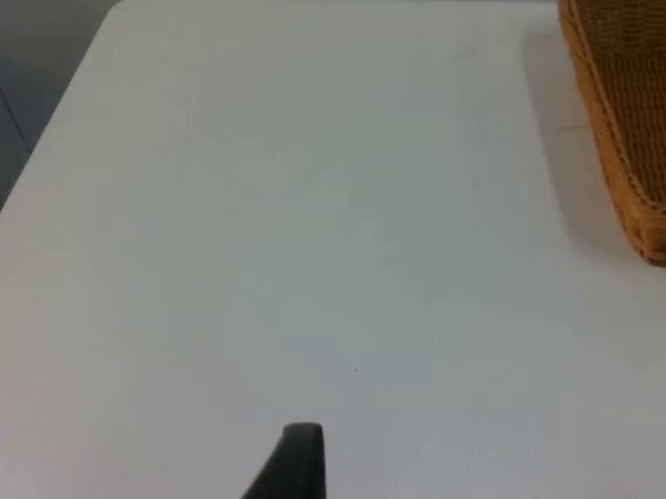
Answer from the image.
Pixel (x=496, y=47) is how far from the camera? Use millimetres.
Approximately 706 mm
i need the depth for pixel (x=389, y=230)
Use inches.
Approximately 21.6 in
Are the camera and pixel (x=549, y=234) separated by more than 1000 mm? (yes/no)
No
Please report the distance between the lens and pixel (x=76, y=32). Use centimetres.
Approximately 87.0 cm
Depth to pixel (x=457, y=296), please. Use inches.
Approximately 19.8 in
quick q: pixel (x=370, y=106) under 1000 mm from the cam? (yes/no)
Yes
